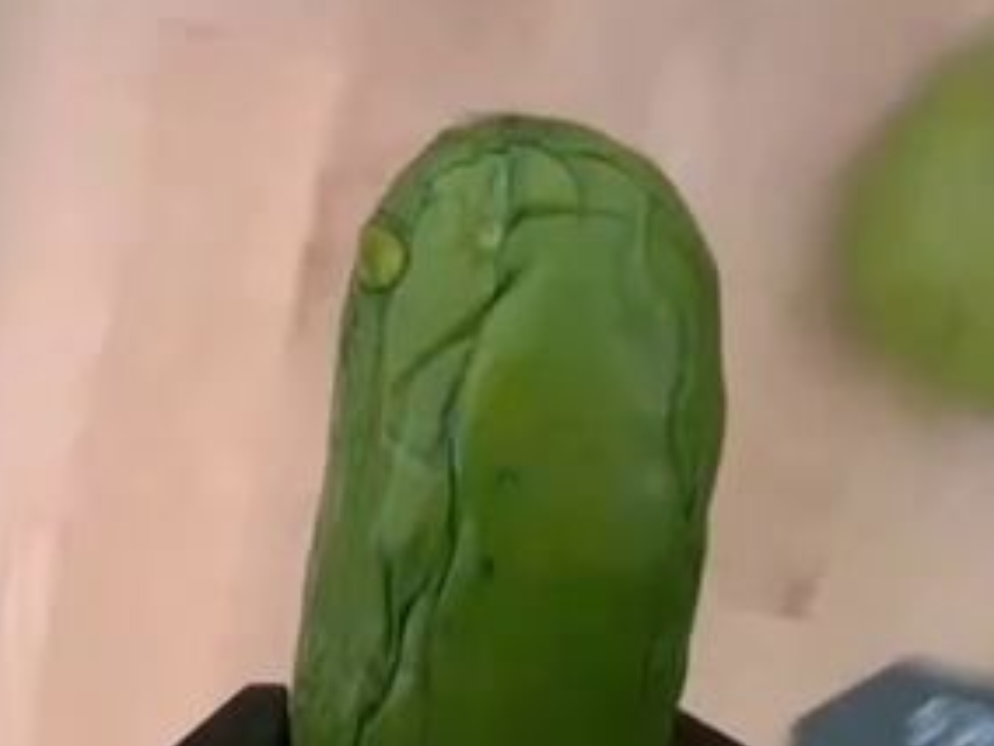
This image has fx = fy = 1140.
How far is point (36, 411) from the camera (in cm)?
30.2
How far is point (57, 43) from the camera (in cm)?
29.5
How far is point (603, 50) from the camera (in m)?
0.27
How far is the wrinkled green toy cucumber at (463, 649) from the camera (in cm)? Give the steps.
Real size ≈ 2.8 cm
Opposite edges: (301, 627), (683, 681)
Size in pixels = sqrt((683 - 301)^2 + (681 - 627)^2) = 386 px
Distance = focal length * real size / size in pixels = 1140 * 2.8 / 386 = 8.3 cm
